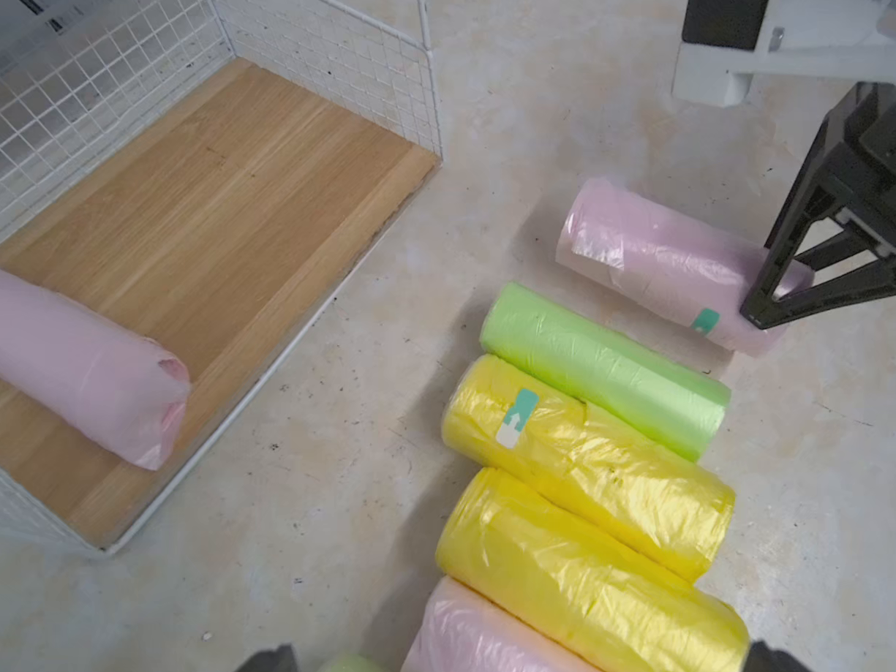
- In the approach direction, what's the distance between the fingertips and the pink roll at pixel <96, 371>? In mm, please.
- 139 mm
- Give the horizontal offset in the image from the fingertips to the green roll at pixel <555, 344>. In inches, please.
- Right 1.0 in
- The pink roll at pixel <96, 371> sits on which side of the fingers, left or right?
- Left
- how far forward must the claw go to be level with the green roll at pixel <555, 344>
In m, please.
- 0.166 m
